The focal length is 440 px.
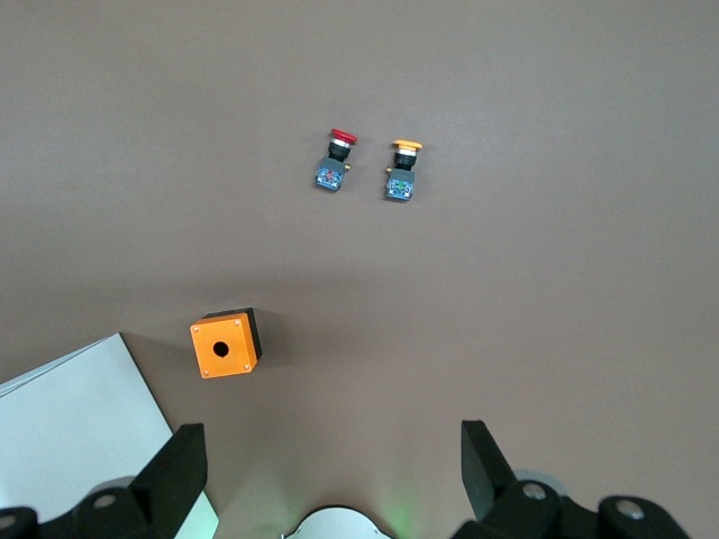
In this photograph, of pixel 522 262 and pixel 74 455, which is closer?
pixel 74 455

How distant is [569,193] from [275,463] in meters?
0.599

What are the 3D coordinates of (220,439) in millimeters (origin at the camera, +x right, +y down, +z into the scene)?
(-222, 265, 680)

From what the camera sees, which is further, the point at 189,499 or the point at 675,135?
the point at 675,135

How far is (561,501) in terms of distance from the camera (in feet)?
0.326

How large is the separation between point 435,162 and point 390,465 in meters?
0.467

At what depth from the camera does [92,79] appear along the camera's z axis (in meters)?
0.593

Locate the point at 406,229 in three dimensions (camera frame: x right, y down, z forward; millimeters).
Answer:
(62, -59, 619)

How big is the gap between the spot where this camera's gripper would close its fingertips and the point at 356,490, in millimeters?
601

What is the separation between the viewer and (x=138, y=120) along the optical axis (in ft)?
1.976

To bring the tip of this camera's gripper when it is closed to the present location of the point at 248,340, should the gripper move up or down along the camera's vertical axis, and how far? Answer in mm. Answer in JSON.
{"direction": "down", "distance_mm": 37}

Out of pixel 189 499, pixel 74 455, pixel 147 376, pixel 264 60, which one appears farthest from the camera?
pixel 147 376

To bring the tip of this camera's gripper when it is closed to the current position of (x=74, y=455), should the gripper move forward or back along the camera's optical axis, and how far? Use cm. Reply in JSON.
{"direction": "forward", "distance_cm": 31.3}

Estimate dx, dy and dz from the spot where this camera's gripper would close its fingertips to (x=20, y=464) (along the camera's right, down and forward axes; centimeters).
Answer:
(-31.7, 12.6, 25.0)

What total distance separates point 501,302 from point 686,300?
26.9 centimetres

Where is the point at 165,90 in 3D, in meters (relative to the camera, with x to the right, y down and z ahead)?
(-0.271, -0.250, 0.595)

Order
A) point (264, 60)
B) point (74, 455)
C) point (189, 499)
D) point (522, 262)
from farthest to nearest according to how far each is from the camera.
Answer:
point (522, 262)
point (264, 60)
point (74, 455)
point (189, 499)

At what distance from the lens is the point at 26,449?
425 millimetres

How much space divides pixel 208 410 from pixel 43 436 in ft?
0.806

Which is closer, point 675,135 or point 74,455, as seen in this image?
point 74,455

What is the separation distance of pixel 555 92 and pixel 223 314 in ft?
1.844

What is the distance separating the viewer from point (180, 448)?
130 millimetres

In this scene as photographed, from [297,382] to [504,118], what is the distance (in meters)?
0.484

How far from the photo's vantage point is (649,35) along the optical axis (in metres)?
0.568

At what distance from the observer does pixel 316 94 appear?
0.591 metres

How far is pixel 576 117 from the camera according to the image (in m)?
0.588

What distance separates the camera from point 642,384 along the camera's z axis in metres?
0.649
